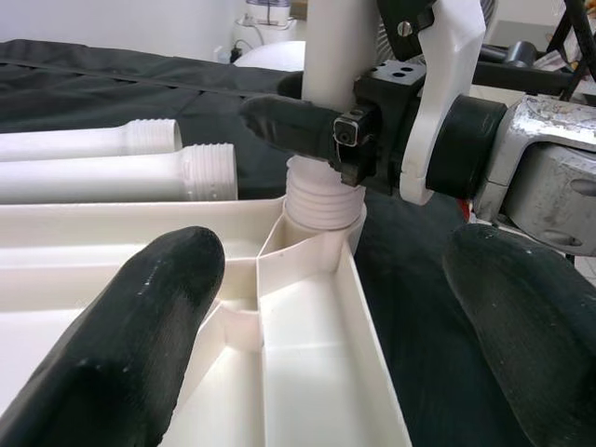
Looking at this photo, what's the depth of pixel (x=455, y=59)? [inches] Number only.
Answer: 6.0
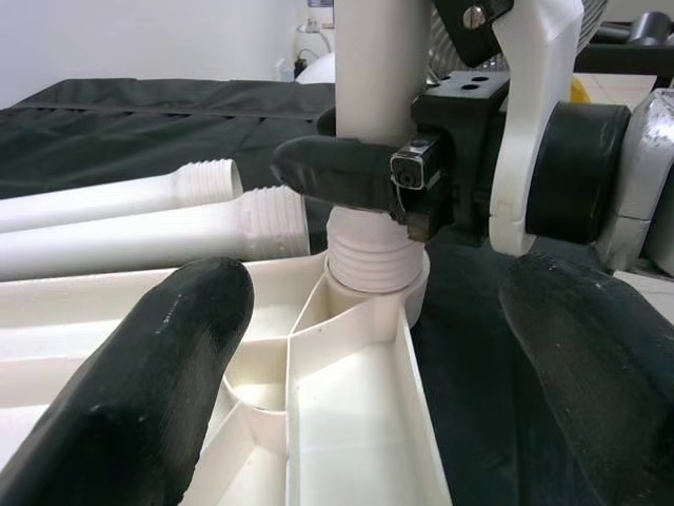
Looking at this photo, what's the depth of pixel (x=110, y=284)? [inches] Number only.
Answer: 9.7
